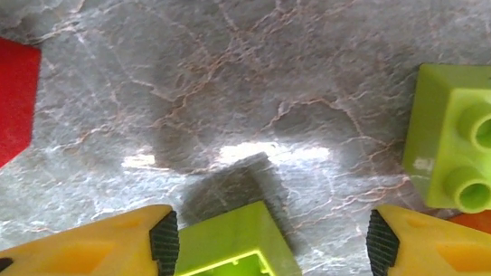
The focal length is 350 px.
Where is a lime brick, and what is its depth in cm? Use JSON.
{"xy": [481, 148], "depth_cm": 7.5}
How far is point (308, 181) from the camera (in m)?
0.107
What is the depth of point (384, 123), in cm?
9.9
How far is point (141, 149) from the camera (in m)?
0.104
